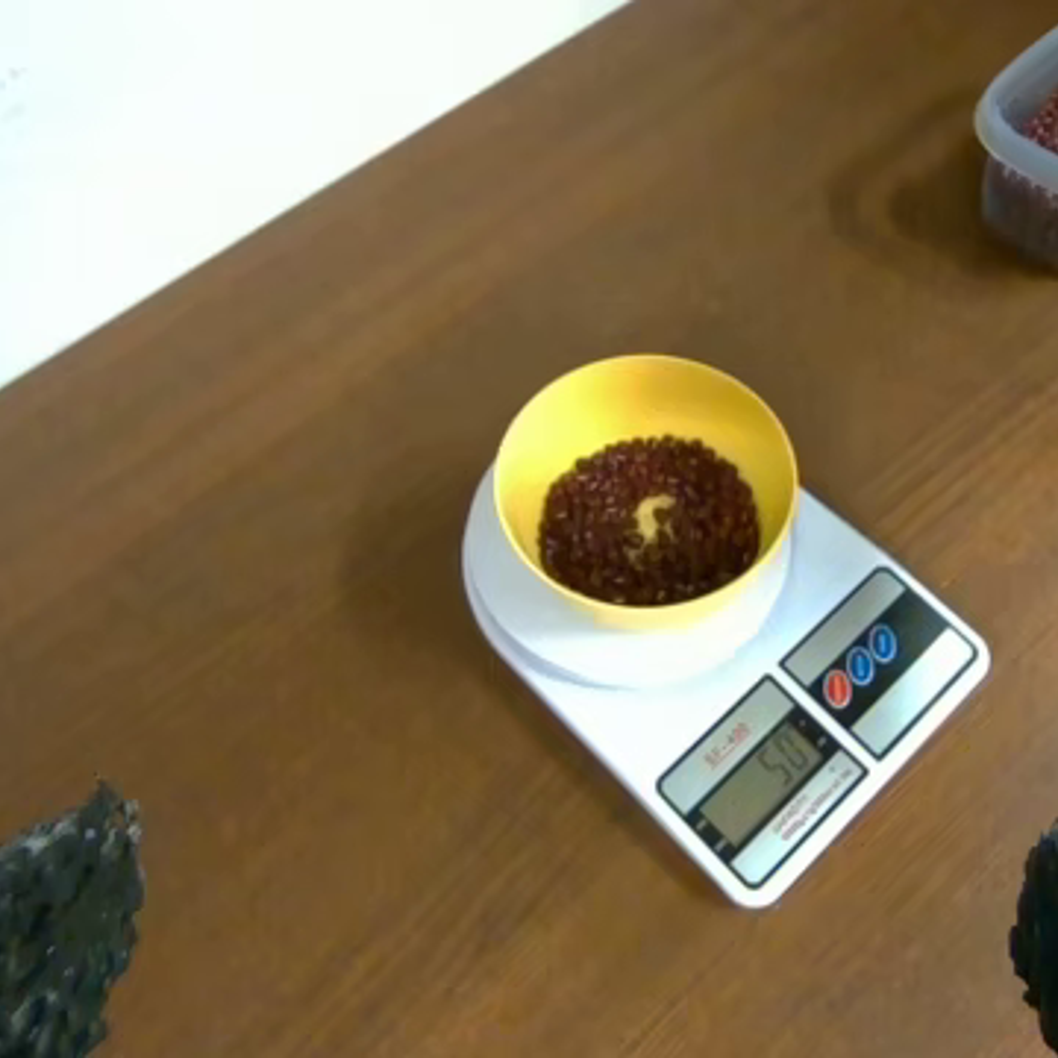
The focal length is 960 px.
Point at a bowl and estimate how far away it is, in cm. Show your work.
Pixel: (648, 395)
Edges: (527, 564), (772, 412)
Span in the image = sqrt((772 - 527)^2 + (564 - 412)^2) = 288 px
Physical span: about 12.0 cm
Depth = focal length * physical span / span in the image = 960 * 12.0 / 288 = 40.0 cm
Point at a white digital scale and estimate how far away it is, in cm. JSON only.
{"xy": [753, 718], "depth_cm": 39.0}
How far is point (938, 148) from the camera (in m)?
0.586
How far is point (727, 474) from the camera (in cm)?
41.4
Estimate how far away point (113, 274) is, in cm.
54.6
